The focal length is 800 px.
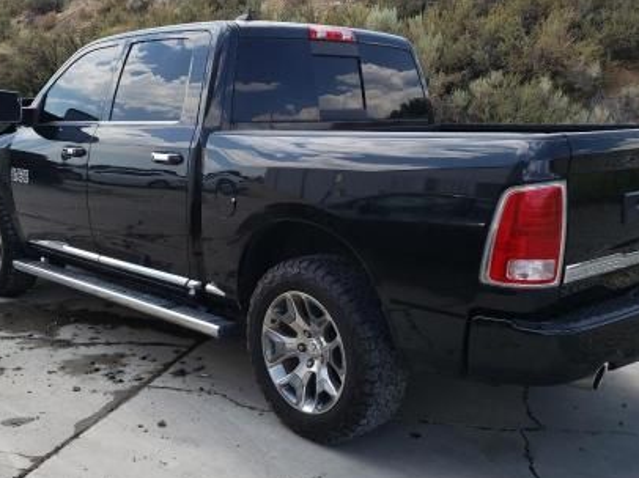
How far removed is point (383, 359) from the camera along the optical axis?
343 cm

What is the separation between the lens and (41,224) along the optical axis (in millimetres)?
5388

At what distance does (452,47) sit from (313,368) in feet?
42.9

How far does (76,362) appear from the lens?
15.5ft

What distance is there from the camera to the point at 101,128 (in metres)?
4.82

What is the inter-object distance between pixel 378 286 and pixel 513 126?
1.90 m

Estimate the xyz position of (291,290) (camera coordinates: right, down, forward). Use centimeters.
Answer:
(-13, 24, 368)

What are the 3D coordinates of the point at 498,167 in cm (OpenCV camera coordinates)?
(63, -25, 287)

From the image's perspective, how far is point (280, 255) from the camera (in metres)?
4.04

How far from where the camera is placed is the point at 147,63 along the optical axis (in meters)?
4.71

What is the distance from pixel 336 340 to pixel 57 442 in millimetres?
1384

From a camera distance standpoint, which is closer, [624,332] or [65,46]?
[624,332]

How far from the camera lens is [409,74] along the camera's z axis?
16.7 feet

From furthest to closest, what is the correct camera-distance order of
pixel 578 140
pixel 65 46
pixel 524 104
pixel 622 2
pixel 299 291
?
pixel 65 46 > pixel 622 2 > pixel 524 104 > pixel 299 291 > pixel 578 140

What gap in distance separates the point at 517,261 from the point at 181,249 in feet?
6.66

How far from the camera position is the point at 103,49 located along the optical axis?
5.10m

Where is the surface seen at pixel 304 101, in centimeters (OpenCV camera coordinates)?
(-8, -76, 441)

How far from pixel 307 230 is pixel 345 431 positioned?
95 centimetres

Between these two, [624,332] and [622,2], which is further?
[622,2]

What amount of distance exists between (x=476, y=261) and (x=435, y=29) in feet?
47.7

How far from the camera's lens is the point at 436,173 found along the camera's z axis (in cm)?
306

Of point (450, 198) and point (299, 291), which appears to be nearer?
point (450, 198)

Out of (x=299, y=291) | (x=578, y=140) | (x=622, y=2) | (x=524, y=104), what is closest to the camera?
(x=578, y=140)
